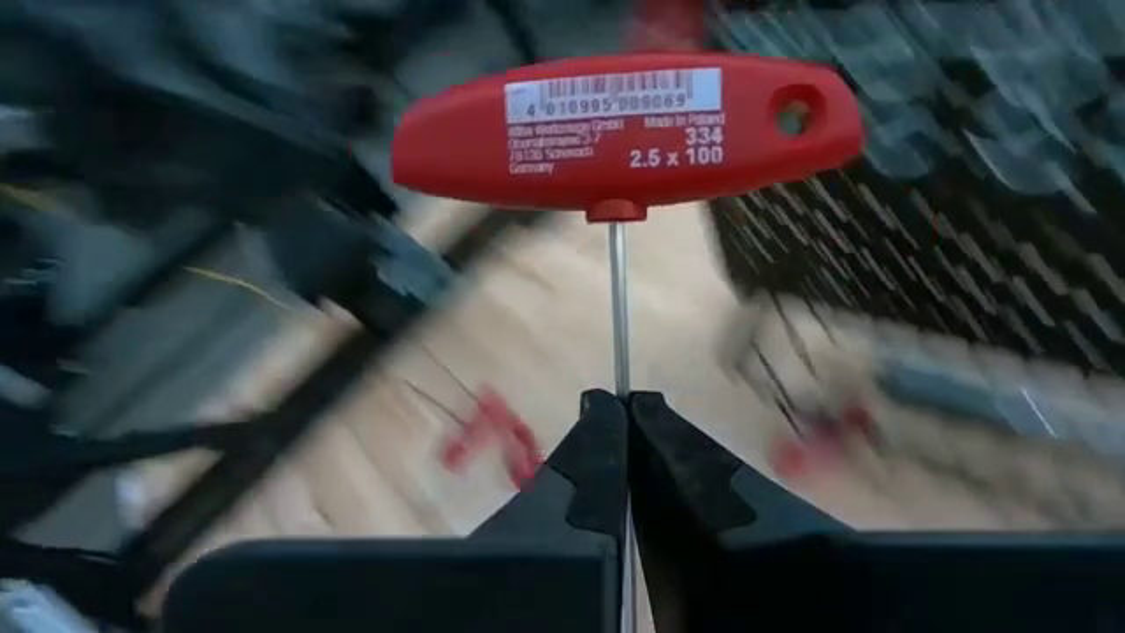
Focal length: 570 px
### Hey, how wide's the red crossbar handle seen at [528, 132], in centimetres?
2.8 centimetres

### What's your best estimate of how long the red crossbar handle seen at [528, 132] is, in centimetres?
8.2 centimetres

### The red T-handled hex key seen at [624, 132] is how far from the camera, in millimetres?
98 millimetres

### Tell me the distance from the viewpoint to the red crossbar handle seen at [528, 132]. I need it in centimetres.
10.0 centimetres

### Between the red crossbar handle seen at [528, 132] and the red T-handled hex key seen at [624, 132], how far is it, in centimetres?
1.7 centimetres

